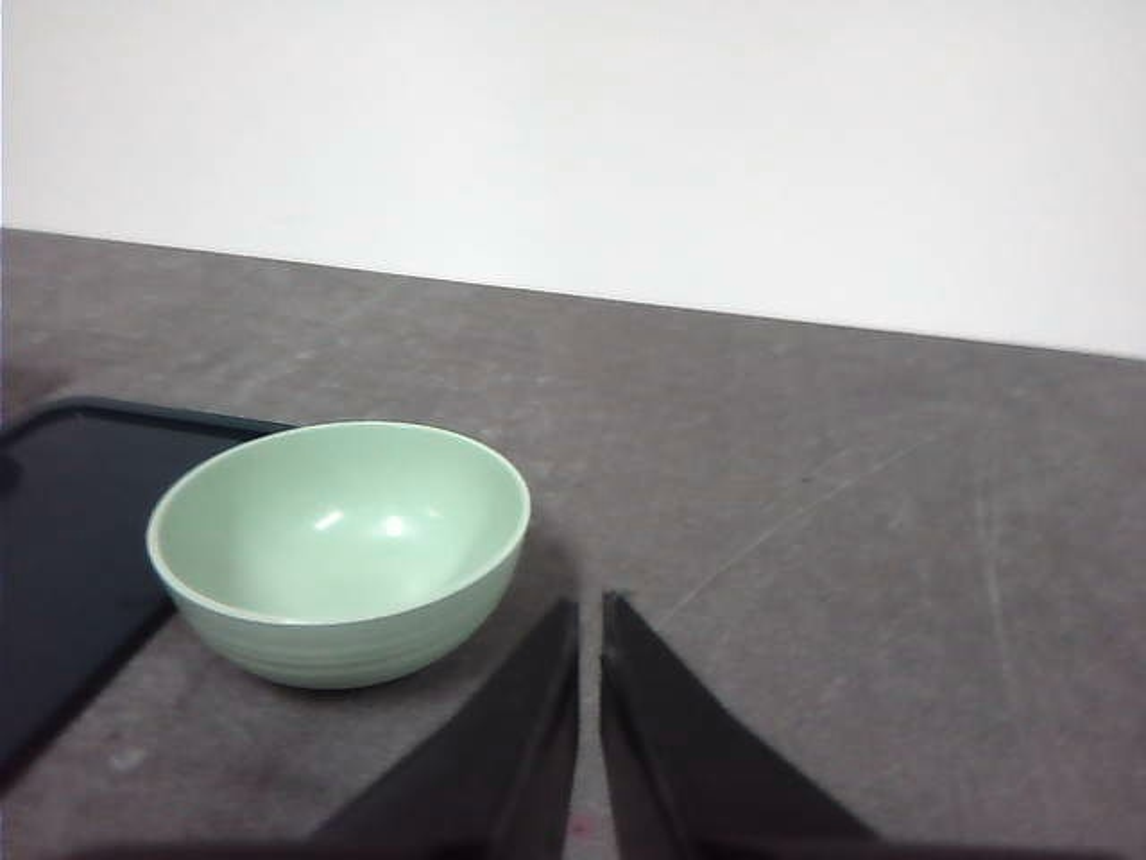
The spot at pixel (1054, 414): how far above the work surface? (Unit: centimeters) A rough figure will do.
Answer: Roughly 0 centimetres.
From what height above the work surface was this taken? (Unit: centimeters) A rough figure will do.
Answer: Roughly 23 centimetres.
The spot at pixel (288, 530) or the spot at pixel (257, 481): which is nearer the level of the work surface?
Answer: The spot at pixel (288, 530).
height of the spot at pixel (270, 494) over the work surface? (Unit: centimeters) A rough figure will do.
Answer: Roughly 3 centimetres.
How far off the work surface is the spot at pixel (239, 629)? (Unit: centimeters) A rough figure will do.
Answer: Roughly 5 centimetres.
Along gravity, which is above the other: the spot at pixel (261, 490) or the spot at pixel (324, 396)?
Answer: The spot at pixel (261, 490).
